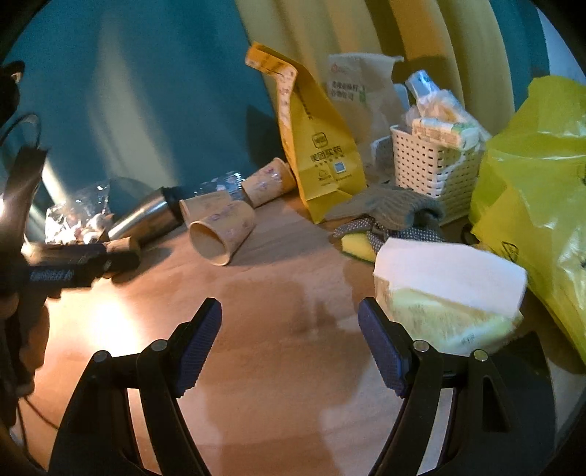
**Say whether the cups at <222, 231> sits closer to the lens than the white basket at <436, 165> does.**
no

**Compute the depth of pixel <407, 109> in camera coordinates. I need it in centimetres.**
25 centimetres

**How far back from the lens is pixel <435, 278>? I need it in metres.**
0.13 metres

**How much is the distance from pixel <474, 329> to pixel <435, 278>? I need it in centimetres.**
5 centimetres

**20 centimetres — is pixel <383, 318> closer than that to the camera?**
yes

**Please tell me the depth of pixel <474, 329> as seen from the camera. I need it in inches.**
4 inches

